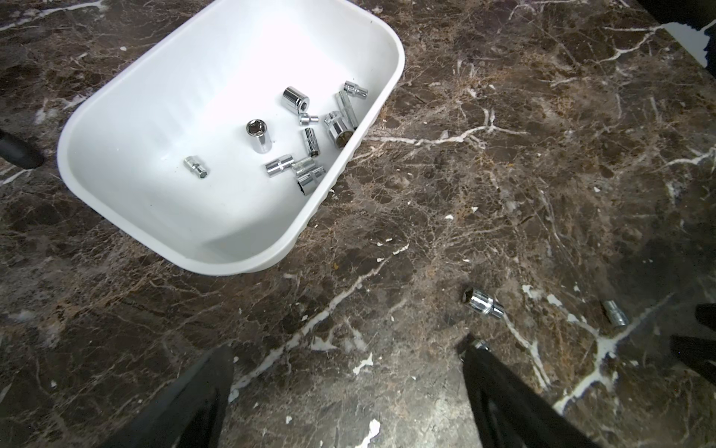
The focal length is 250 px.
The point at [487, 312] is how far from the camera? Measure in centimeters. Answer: 20.4
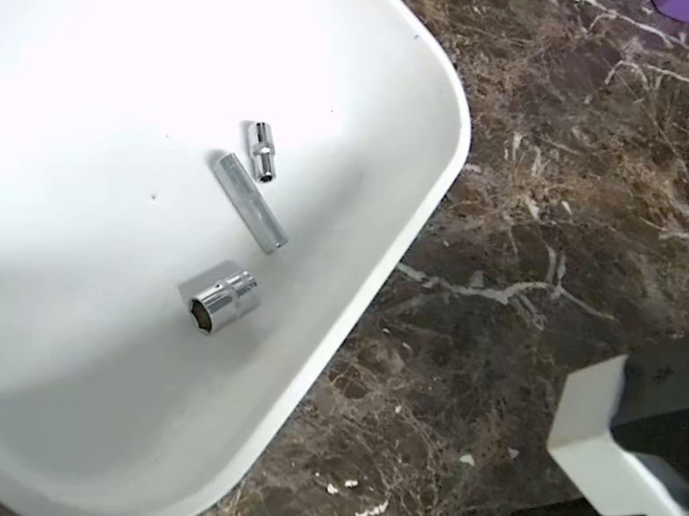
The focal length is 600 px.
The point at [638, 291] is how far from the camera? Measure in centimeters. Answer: 41.4
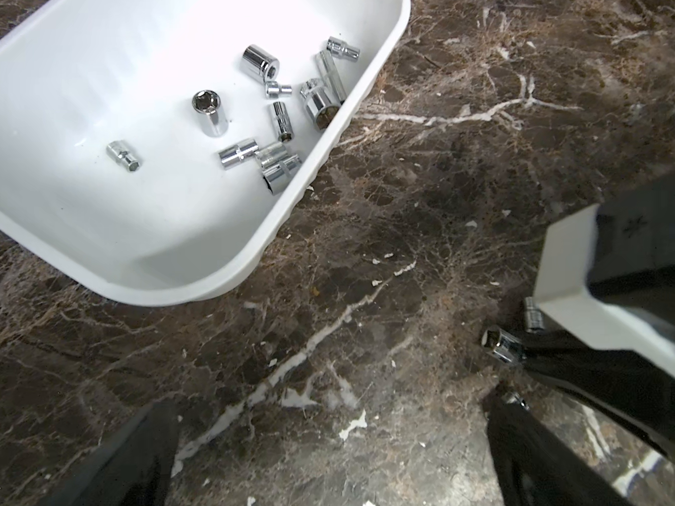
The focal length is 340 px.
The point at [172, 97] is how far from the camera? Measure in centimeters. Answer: 23.2
